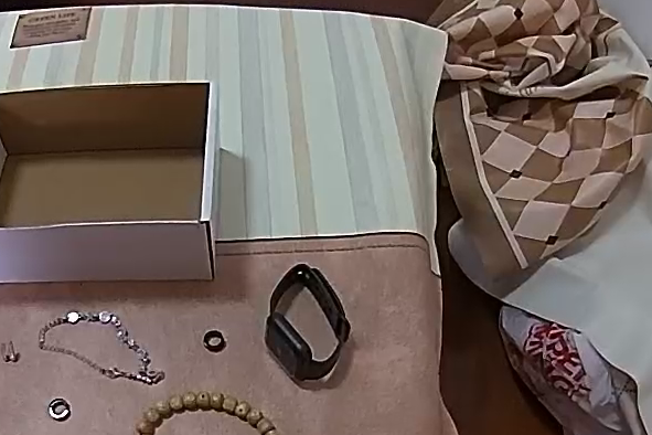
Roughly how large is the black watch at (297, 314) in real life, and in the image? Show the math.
Actual size ≈ 6.5 cm
Opposite edges: (275, 288), (337, 362)
Size in the image = √((337 − 275)² + (362 − 288)²) = 97 px
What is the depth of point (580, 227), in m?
0.820
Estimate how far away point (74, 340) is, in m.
0.431
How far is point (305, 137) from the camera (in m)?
0.520
